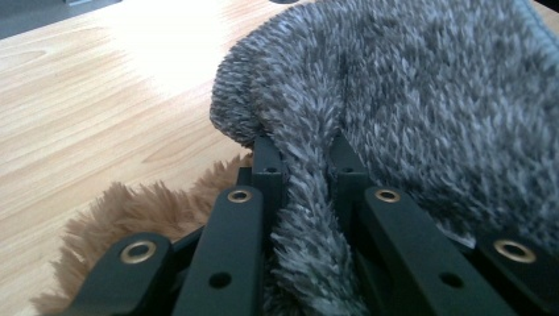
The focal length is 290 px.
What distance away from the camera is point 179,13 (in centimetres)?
31.3

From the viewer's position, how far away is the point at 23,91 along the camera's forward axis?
24.9 centimetres

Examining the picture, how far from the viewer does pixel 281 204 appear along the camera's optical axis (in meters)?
0.09

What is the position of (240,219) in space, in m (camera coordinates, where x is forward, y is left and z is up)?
(0.068, 0.009, -0.015)

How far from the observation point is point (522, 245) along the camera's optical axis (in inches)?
2.38

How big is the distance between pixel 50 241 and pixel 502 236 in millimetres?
237

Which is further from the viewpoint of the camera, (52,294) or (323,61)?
(52,294)

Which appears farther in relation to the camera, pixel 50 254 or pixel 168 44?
pixel 168 44

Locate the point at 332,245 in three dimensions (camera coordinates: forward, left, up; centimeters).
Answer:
(7.7, -1.5, -2.4)

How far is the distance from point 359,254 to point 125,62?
0.28m

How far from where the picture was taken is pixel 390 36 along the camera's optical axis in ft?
0.38

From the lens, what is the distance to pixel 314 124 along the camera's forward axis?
9.5 cm

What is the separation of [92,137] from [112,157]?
27 millimetres

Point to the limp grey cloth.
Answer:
[427, 99]

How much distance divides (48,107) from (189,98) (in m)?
0.12

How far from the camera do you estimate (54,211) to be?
0.20m

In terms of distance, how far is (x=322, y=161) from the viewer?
9.0 cm

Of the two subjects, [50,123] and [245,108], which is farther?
[50,123]
